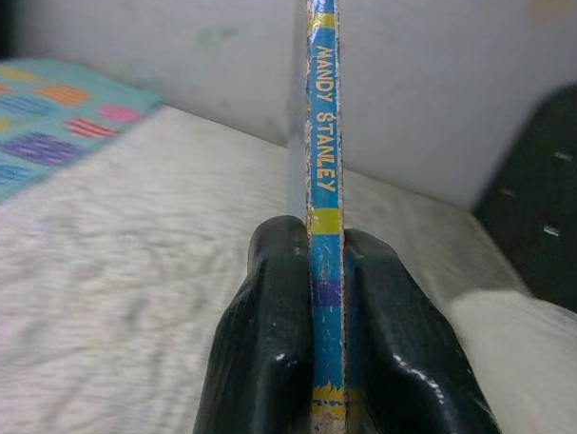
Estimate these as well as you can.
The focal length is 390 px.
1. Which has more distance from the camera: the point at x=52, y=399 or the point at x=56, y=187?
point at x=56, y=187
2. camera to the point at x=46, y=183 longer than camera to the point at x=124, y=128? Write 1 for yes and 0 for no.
0
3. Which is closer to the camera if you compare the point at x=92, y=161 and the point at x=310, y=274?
point at x=310, y=274
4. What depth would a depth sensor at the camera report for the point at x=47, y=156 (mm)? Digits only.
854
